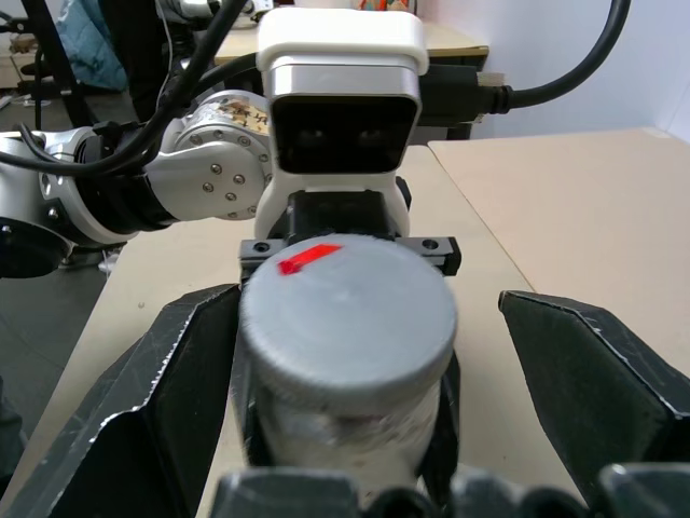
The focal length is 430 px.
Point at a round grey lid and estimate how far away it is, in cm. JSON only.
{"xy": [350, 334], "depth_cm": 8.0}
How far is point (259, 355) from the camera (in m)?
0.079
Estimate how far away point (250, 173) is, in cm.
21.0
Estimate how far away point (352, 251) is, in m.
0.098
